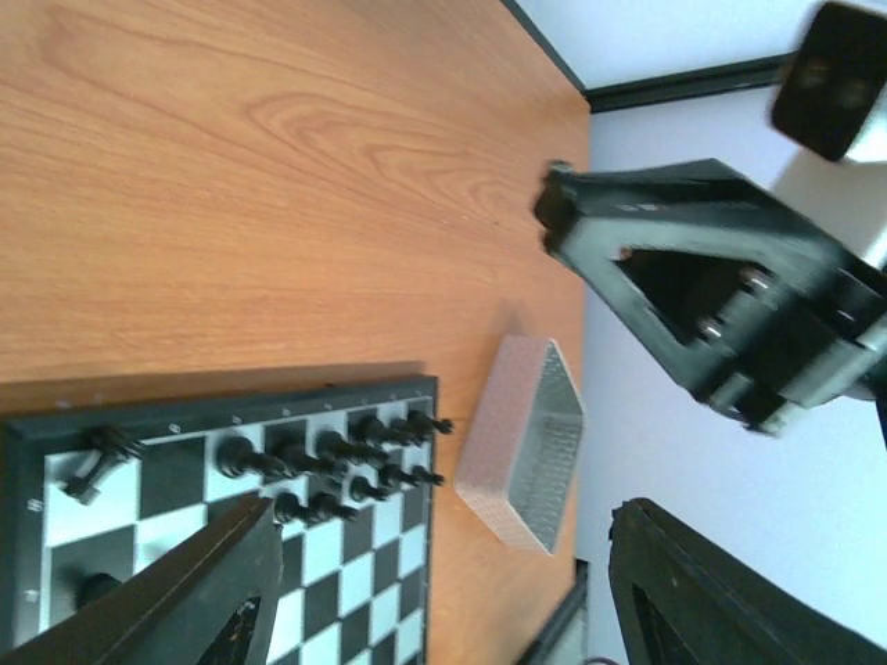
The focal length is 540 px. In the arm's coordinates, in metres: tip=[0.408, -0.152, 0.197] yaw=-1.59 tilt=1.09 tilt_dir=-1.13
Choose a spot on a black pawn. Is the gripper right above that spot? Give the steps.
Black pawn: pixel (115, 446)
Going straight down, the gripper lands at: (18, 434)
Gap right in the image ≈ 0.025 m
Gap up in the image ≈ -0.009 m
Image right, in the arm's axes = (cos(yaw), sin(yaw)) = (cos(-1.59), sin(-1.59)) = (-0.019, -1.000)
Image up, in the arm's axes = (-sin(yaw), cos(yaw)) = (1.000, -0.019)
Move = gap right * image right + gap up * image up = 0.025 * (-0.019, -1.000) + (-0.009) * (1.000, -0.019) = (-0.009, -0.025) m
New position = tip + move = (0.408, -0.152) + (-0.009, -0.025) = (0.399, -0.177) m
Length of the move = sqrt((-0.009)^2 + (-0.025)^2) = 0.027 m
Lined up (within 0.02 m)? 0.027 >= 0.02, so no
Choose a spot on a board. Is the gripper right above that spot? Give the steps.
Board: pixel (352, 603)
Going straight down, the gripper lands at: (18, 434)
Gap right in the image ≈ 0.176 m
Gap up in the image ≈ -0.139 m
Image right, in the arm's axes = (cos(yaw), sin(yaw)) = (cos(-1.59), sin(-1.59)) = (-0.019, -1.000)
Image up, in the arm's axes = (-sin(yaw), cos(yaw)) = (1.000, -0.019)
Move = gap right * image right + gap up * image up = 0.176 * (-0.019, -1.000) + (-0.139) * (1.000, -0.019) = (-0.142, -0.173) m
New position = tip + move = (0.408, -0.152) + (-0.142, -0.173) = (0.266, -0.325) m
Length of the move = sqrt((-0.142)^2 + (-0.173)^2) = 0.224 m
Lined up (within 0.02 m)? 0.224 >= 0.02, so no
